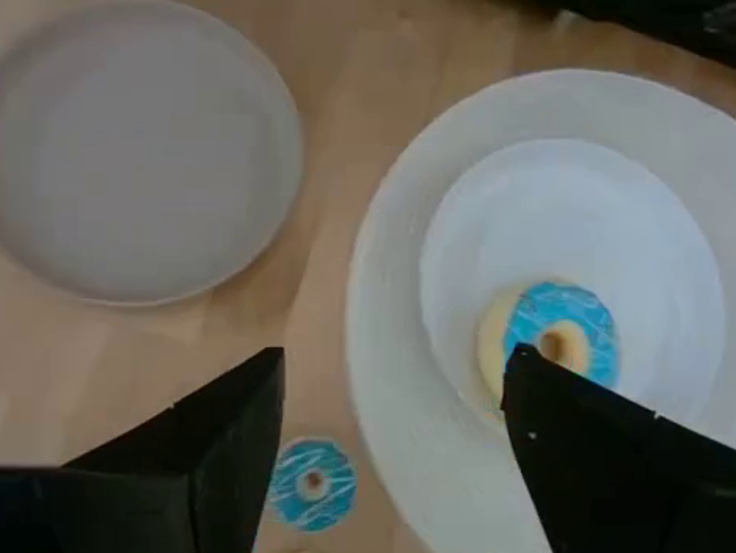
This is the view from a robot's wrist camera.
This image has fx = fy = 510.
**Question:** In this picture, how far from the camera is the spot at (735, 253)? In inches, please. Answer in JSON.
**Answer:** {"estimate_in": 14.4}

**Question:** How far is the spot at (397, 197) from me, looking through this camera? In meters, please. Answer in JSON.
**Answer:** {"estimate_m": 0.330}

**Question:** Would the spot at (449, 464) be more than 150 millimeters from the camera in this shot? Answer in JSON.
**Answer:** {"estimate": true}

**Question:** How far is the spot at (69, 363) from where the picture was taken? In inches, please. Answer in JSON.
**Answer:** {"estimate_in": 10.5}

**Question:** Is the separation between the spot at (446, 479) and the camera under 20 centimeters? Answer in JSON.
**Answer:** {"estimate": false}

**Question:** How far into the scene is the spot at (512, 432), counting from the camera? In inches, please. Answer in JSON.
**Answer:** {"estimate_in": 3.6}

